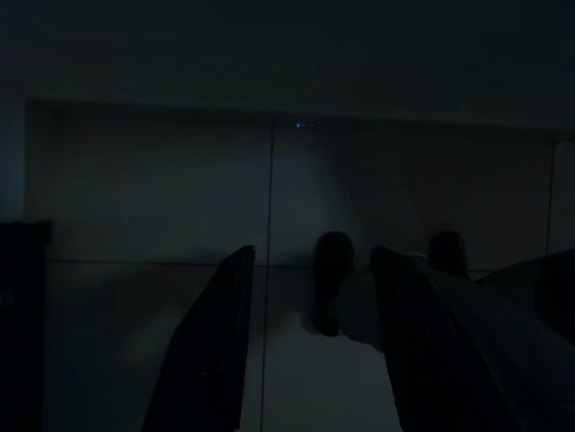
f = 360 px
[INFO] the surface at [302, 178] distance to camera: 636mm
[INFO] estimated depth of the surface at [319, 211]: 639mm
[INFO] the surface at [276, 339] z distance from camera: 631mm
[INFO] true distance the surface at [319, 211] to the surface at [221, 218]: 171mm
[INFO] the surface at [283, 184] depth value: 633mm
